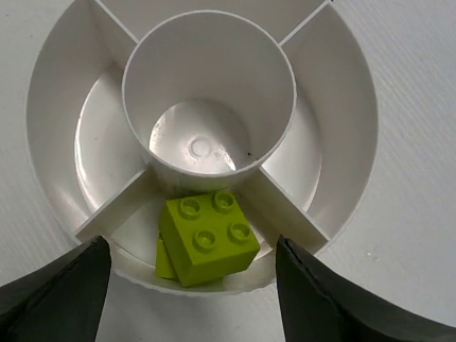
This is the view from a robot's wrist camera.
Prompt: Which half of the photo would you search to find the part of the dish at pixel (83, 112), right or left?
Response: left

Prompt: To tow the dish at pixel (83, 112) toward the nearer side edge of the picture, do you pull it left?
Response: yes

